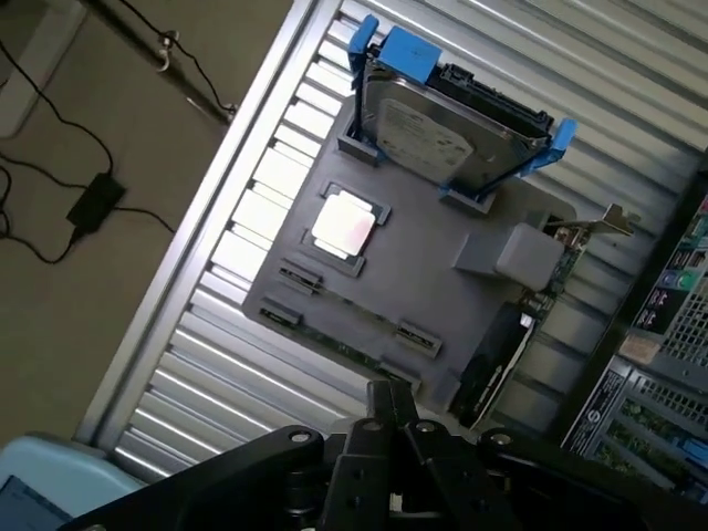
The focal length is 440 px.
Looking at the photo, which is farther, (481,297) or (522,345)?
(481,297)

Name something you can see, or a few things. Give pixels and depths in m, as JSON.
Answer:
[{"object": "grey plastic tray", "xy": [431, 271], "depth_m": 0.365}]

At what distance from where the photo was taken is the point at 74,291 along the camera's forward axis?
1.237 m

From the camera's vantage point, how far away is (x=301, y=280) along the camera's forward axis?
13.65 inches

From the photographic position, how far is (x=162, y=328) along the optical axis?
379 millimetres

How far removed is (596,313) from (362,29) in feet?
1.005

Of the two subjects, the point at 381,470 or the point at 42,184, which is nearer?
the point at 381,470

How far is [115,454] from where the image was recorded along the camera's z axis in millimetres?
383

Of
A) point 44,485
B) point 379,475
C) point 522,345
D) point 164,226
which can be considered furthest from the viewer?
point 164,226

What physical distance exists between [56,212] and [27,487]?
111.6 centimetres

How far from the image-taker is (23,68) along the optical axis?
3.919 feet

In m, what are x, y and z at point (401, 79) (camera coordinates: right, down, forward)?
(0.024, -0.096, 0.217)

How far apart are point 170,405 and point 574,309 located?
1.190 feet

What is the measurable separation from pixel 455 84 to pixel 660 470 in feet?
0.903

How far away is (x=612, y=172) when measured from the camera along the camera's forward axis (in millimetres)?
368

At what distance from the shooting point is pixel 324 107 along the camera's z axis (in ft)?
1.212

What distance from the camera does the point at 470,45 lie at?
0.367 meters

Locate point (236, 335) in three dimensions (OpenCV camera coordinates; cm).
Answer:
(-10.2, 5.7, 38.1)
